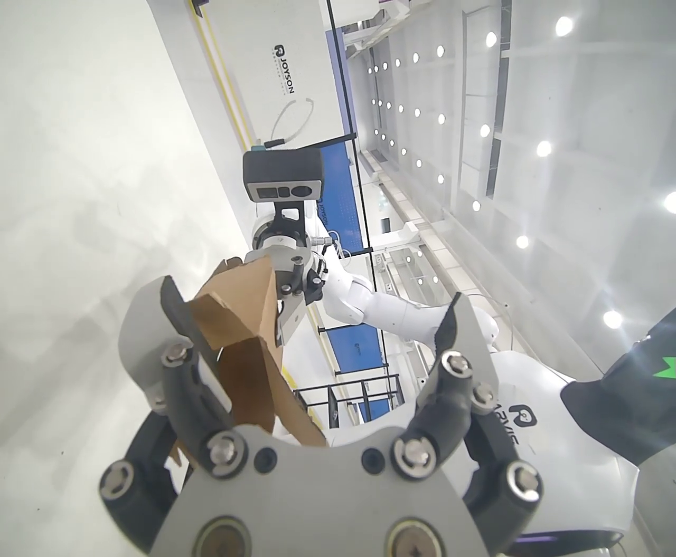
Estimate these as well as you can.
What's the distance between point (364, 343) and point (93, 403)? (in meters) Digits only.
4.58
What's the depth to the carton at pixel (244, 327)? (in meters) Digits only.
0.13
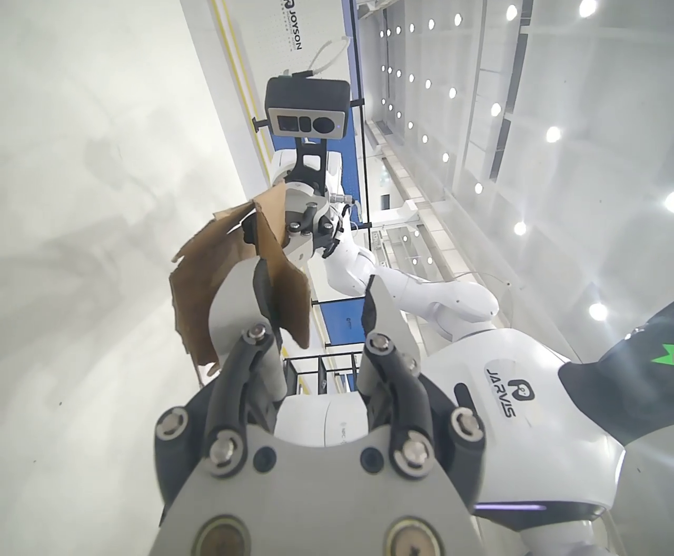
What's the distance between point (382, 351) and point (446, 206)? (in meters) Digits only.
6.67
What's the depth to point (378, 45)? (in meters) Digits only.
5.97
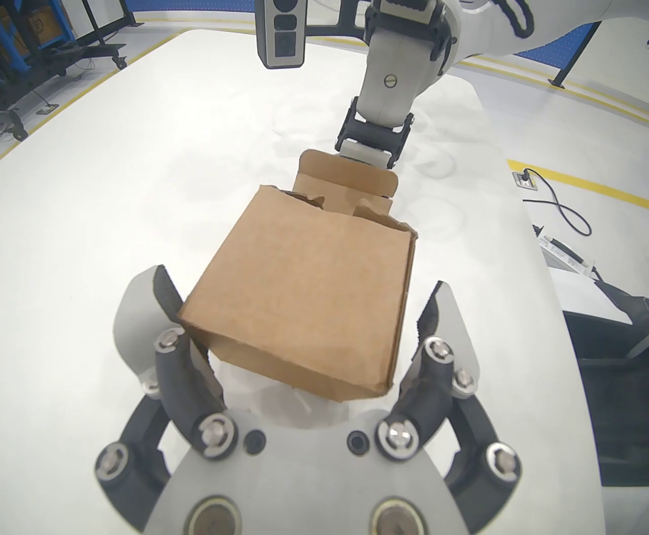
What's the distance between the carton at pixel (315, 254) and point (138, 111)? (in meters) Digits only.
0.36
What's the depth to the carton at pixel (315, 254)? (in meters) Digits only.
0.11
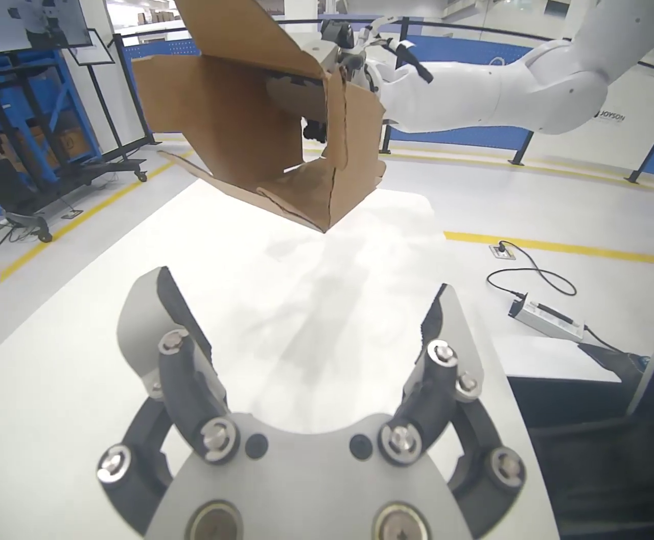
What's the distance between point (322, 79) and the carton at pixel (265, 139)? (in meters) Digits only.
0.09
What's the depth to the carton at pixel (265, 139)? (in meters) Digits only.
0.19
